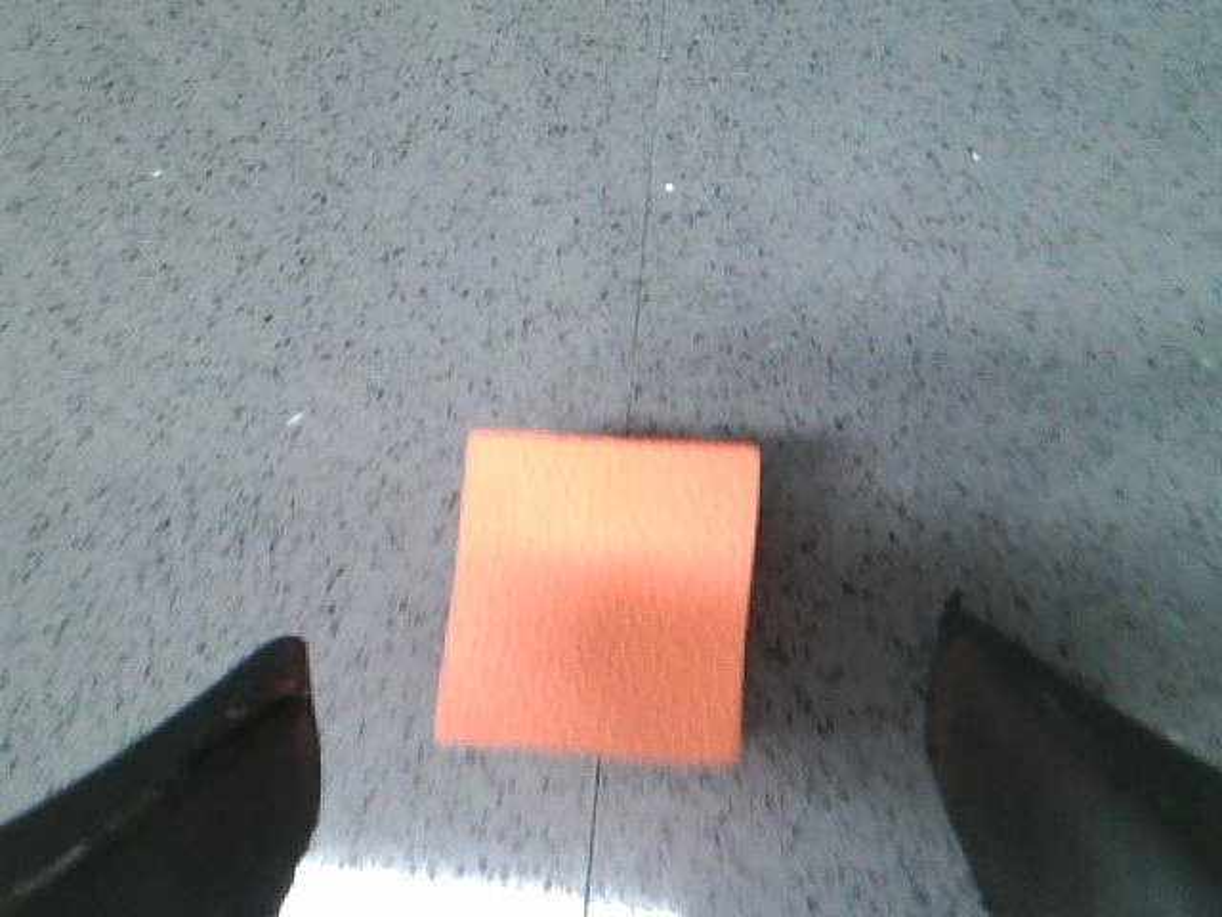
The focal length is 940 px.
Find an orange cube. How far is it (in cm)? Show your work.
Pixel: (596, 639)
Edge pixels: (587, 754), (609, 438)
Span in the image = sqrt((609 - 587)^2 + (754 - 438)^2) = 317 px
True span ≈ 6.2 cm
Depth = focal length * true span / span in the image = 940 * 6.2 / 317 = 18.4 cm
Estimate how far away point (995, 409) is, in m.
0.246
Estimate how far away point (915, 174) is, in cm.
26.6
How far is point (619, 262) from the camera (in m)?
0.269
